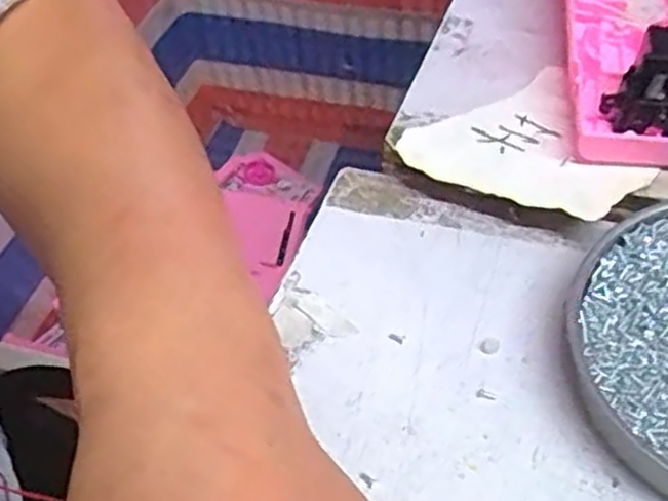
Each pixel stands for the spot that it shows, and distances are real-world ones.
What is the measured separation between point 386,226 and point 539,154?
75 mm

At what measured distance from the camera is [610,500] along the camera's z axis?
0.26m

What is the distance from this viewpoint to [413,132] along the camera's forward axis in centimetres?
36.9

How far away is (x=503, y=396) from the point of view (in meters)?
0.29

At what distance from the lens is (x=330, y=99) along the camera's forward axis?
138.5 cm

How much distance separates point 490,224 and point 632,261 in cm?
6.8

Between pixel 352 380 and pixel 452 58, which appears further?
pixel 452 58

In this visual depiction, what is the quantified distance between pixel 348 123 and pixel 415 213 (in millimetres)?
1052

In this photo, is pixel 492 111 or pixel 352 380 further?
pixel 492 111

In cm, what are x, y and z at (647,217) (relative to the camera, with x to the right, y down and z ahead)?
(12.6, -1.3, 31.2)

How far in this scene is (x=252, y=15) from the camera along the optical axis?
4.376ft

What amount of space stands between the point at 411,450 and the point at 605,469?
6.8 cm

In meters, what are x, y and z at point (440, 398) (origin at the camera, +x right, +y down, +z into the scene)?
(0.041, 0.056, 0.293)

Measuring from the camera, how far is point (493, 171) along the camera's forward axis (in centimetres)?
35.0

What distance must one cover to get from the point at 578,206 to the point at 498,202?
37 mm

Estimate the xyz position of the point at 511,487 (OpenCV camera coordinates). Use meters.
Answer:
(0.062, 0.083, 0.266)

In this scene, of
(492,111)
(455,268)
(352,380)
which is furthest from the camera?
(492,111)

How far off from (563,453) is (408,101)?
0.19 meters

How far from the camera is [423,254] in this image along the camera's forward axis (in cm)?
34.3

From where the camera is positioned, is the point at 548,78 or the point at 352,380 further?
the point at 548,78

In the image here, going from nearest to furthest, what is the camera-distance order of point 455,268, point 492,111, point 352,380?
point 352,380 → point 455,268 → point 492,111

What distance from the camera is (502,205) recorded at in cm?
34.5

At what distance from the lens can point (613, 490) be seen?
260mm
